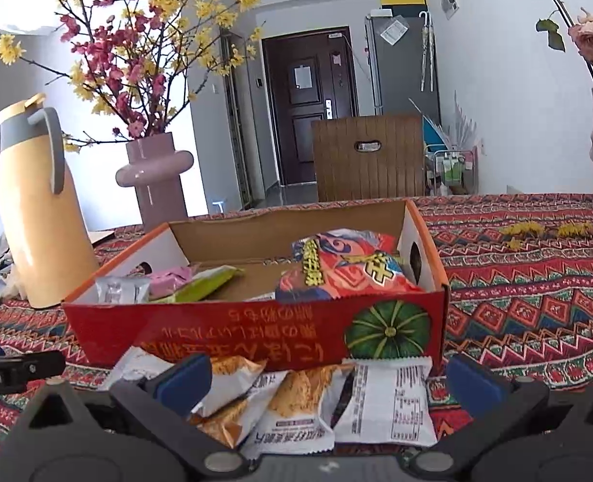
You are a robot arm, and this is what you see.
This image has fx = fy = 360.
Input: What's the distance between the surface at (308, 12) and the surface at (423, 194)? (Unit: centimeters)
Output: 392.7
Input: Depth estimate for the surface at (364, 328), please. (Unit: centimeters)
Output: 22.4
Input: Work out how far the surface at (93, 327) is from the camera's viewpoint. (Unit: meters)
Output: 0.273
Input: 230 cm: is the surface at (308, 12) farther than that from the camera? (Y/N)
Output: Y
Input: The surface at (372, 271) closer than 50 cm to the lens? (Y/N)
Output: Y
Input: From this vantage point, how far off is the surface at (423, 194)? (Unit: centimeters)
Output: 117.4
